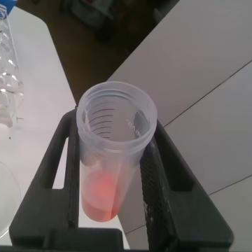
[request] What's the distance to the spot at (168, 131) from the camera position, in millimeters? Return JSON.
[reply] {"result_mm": 1267}
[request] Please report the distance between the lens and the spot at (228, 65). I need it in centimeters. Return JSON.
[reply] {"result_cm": 109.2}
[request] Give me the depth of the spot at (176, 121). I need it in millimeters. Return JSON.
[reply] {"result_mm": 1247}
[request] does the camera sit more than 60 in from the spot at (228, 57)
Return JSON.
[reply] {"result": false}
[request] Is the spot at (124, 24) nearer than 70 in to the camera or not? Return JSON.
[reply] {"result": false}
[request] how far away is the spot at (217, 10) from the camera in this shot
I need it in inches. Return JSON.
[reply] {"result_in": 40.7}
